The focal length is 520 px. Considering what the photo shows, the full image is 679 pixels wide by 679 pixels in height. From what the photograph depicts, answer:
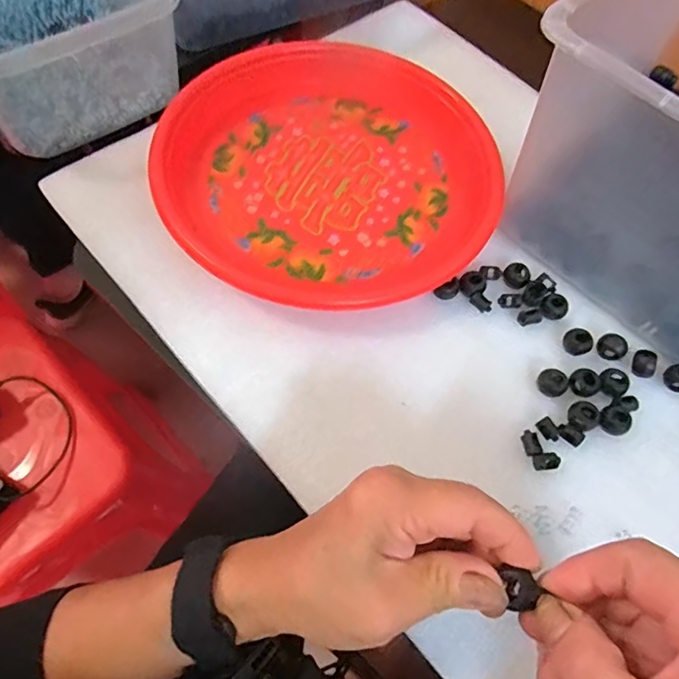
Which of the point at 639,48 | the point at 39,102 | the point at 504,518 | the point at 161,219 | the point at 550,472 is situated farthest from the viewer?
the point at 639,48

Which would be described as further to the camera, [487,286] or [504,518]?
[487,286]

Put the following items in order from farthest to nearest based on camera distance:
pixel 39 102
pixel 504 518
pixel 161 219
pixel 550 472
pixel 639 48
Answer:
1. pixel 639 48
2. pixel 39 102
3. pixel 161 219
4. pixel 550 472
5. pixel 504 518

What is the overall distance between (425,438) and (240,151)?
25.0cm

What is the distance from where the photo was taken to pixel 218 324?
1.095ft

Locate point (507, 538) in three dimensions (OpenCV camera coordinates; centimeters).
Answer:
(6.8, 8.0, 21.1)

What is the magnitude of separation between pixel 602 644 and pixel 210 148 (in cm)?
37.7

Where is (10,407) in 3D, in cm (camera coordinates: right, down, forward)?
(-35.8, 7.4, 57.1)

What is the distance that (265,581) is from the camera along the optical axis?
8.75 inches

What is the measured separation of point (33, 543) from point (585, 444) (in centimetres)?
52.4

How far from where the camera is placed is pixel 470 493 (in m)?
0.214

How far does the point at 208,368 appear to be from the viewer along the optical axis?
327mm

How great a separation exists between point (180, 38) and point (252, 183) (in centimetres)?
16.5

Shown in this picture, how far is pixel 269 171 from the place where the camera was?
0.388 m

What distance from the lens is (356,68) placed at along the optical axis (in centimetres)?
43.4

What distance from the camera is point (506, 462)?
30.8cm

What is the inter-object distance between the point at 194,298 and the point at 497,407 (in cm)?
20.4

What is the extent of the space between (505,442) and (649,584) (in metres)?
0.132

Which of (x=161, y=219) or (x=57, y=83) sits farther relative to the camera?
(x=57, y=83)

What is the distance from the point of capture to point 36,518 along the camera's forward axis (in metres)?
0.538

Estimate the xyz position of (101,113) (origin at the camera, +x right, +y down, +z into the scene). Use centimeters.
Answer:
(-18.5, -17.6, 40.9)

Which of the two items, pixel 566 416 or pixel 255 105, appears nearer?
pixel 566 416

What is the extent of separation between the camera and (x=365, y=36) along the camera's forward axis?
1.541 feet
